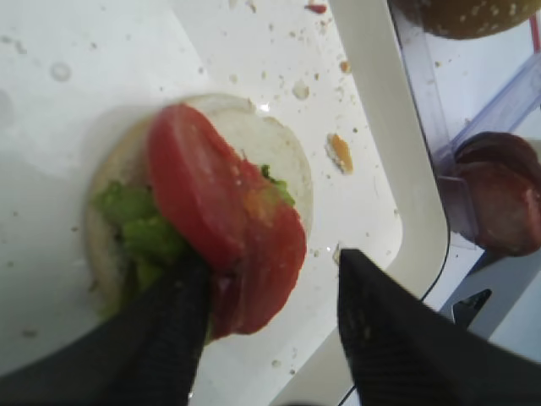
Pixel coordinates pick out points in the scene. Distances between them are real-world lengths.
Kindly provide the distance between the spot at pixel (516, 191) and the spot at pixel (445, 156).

53 millimetres

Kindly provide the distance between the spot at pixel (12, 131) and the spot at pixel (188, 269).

72 millimetres

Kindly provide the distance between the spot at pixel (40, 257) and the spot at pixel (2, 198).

22 millimetres

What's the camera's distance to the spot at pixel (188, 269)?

102 millimetres

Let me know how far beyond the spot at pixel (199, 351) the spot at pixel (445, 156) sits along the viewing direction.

142 millimetres

